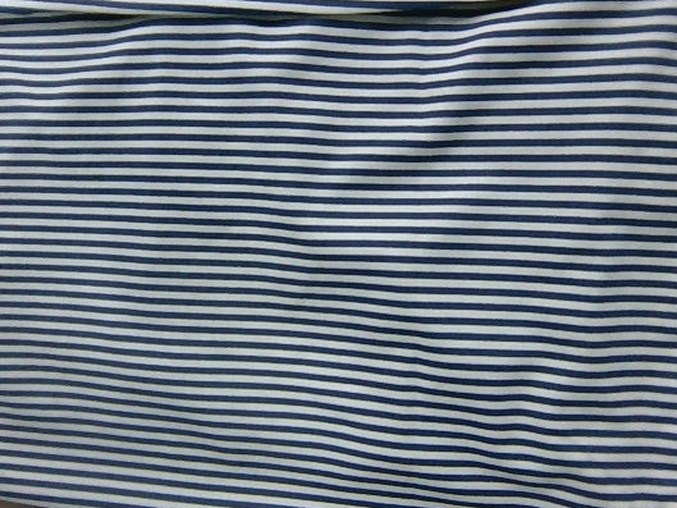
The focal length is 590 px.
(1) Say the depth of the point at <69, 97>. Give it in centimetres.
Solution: 28.8 centimeters.
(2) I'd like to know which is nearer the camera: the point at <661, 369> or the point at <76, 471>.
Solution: The point at <661, 369>.
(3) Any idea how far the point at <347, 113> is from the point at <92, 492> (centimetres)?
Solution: 22.3 centimeters.
